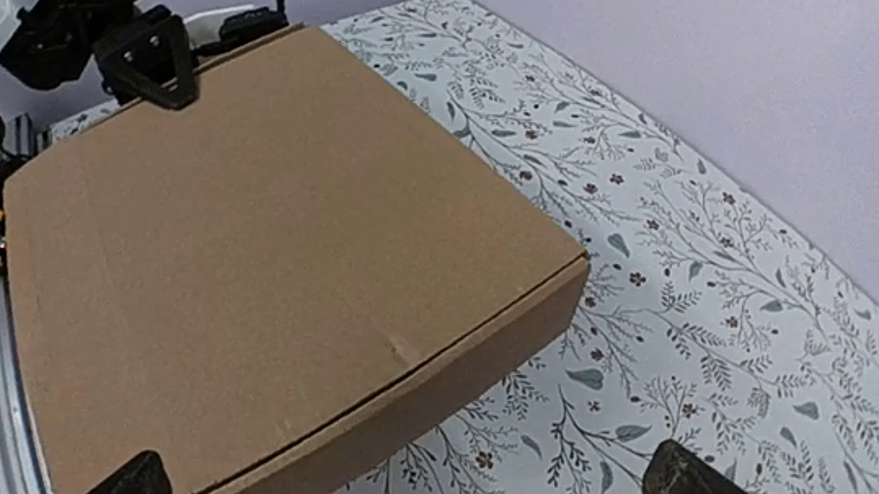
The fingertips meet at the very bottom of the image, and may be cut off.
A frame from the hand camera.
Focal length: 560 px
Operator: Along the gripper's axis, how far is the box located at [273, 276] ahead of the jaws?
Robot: roughly 13.4 cm
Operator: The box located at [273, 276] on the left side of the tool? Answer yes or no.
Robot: yes
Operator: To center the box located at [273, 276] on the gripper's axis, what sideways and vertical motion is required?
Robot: 5.5 cm left and 3.9 cm down
